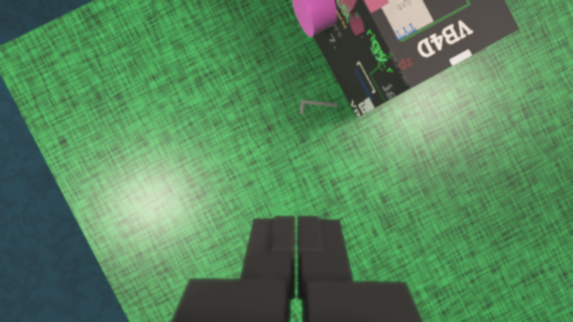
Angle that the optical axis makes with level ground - 88°
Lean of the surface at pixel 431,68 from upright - 90°
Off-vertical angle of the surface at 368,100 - 0°
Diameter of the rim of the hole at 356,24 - 1.8 centimetres
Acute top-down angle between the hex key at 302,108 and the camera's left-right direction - 5°
